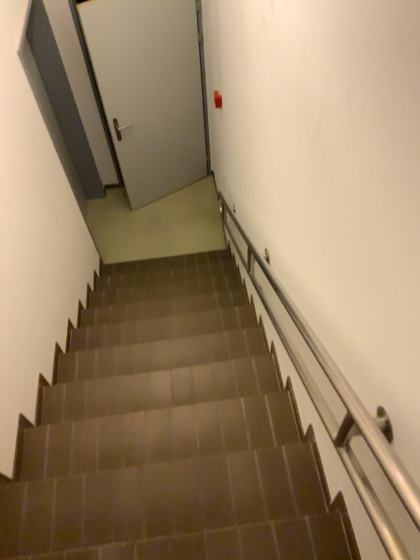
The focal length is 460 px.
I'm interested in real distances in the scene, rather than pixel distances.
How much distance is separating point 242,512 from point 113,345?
146 cm

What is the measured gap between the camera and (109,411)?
7.17 feet

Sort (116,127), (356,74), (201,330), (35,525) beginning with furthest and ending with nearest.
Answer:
(116,127) > (201,330) > (35,525) > (356,74)

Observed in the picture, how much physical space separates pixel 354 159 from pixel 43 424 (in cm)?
186

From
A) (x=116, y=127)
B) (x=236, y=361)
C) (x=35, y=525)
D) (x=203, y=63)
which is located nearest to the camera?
(x=35, y=525)

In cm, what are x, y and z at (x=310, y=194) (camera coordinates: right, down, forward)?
(29, -23, 133)

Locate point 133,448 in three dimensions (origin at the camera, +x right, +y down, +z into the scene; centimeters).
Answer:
(-32, 73, 193)

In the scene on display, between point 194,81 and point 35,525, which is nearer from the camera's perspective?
point 35,525

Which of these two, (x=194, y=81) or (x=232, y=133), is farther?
(x=194, y=81)

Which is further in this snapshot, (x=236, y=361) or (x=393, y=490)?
(x=236, y=361)

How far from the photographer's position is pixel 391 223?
0.82 m

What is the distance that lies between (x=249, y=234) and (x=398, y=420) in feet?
6.38

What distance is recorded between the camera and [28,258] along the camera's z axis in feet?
7.65

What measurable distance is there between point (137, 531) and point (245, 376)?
3.05 ft

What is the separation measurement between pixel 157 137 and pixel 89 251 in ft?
4.21

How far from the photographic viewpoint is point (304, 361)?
164cm

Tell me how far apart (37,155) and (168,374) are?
57.8 inches

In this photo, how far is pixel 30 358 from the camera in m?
2.19

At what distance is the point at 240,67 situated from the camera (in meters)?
2.23

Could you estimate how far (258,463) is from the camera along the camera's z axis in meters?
1.73

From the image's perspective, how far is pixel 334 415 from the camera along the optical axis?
4.18ft

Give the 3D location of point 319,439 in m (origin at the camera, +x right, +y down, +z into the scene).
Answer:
(0.36, 0.53, 1.49)

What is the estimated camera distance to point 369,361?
101 cm
